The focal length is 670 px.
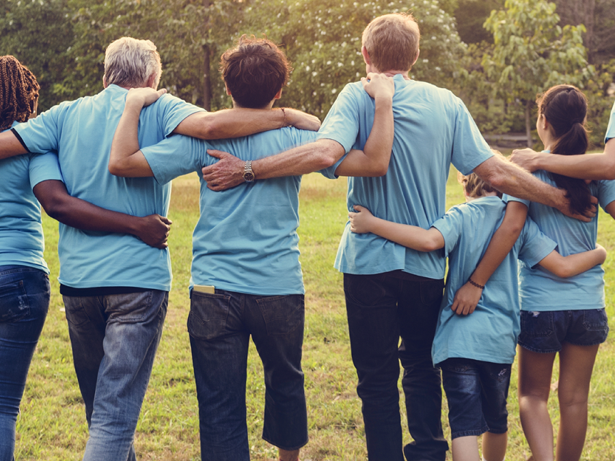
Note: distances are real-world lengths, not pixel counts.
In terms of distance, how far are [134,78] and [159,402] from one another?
7.77ft

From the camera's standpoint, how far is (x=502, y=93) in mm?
18853

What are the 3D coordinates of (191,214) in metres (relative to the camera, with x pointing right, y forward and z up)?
(-1.98, 11.42, 0.28)

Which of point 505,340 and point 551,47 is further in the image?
point 551,47

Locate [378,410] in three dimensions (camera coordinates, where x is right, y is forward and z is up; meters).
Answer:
(0.31, 2.92, -0.78)

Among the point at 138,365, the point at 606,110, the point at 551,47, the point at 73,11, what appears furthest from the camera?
the point at 73,11

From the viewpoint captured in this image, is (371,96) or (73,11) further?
(73,11)

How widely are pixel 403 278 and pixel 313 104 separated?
1511cm

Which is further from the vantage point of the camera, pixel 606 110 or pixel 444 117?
pixel 606 110

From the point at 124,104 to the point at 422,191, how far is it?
4.32 ft

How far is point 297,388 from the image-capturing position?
2902 millimetres

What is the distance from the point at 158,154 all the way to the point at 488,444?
6.57ft

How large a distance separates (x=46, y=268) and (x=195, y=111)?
1.01 meters

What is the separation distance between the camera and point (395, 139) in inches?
113

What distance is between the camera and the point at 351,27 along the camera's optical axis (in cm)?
1734

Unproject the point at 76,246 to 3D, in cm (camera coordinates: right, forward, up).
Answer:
(-97, 279, -7)

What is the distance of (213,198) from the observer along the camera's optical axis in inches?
109

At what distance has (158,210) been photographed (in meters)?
2.89

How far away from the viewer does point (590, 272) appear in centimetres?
305

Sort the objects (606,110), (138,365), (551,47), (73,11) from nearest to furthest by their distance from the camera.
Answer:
(138,365), (551,47), (606,110), (73,11)

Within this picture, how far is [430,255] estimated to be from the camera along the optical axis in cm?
290

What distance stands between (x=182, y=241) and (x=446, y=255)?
696 cm

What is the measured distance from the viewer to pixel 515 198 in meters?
2.95
